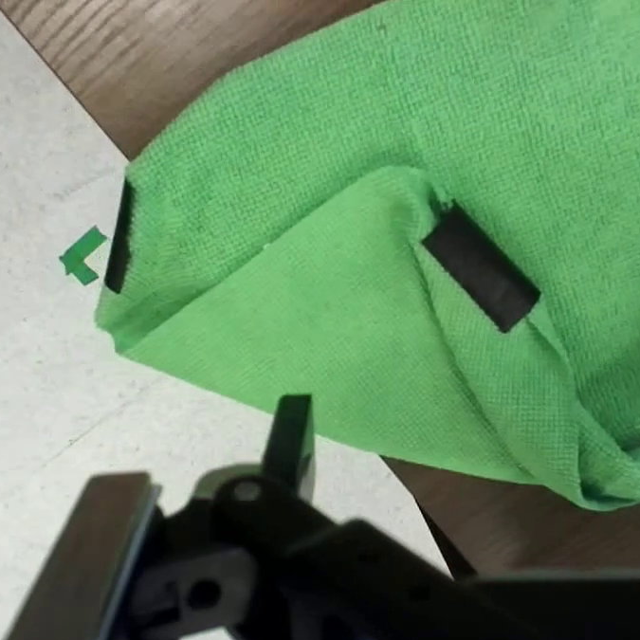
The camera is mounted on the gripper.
real length of the black strip at <457, 243> (inches): 1.8
object width the black strip at <457, 243> (inches): 0.7
